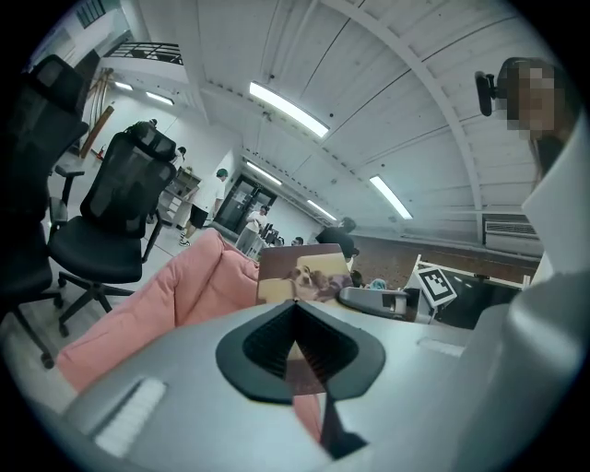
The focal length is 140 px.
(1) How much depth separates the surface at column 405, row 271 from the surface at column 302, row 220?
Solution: 2.36 m
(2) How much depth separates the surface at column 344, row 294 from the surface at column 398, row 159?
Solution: 1.57 m
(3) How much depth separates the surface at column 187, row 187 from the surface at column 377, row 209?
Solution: 0.71 m
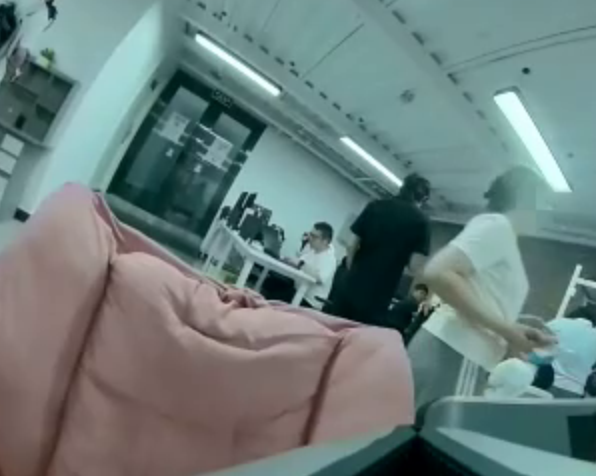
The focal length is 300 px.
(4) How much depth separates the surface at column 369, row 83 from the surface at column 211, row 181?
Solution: 2.00 m
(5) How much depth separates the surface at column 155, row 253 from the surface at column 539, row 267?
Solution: 2.51 m
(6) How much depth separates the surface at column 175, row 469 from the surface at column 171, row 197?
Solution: 4.88 m
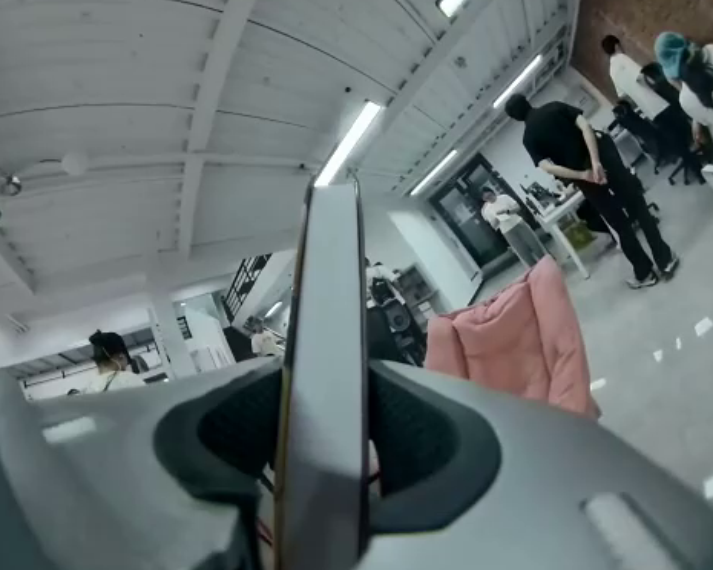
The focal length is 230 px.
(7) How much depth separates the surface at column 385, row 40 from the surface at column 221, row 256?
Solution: 1.44 m
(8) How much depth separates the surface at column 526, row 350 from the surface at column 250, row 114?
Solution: 0.79 m
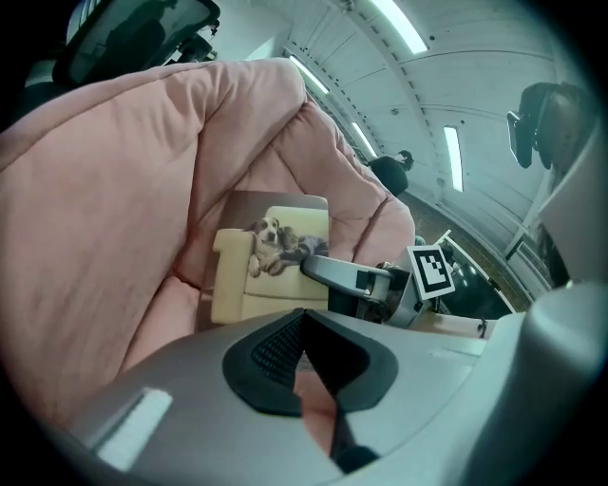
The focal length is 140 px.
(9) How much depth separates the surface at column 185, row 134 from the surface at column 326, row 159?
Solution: 0.19 m
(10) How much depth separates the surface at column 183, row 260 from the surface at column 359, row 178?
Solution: 0.14 m
